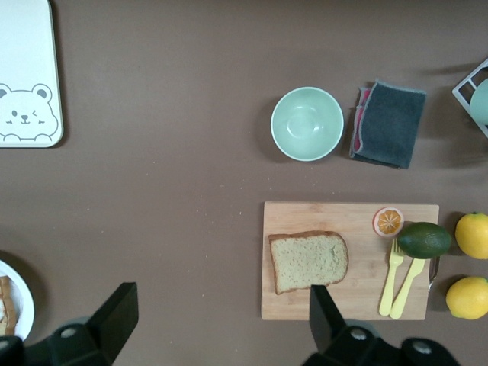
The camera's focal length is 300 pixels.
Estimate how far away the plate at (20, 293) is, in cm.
59.1
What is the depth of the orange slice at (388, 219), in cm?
56.9
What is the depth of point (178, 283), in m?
0.58
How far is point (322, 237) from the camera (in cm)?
54.1
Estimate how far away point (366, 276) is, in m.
0.57
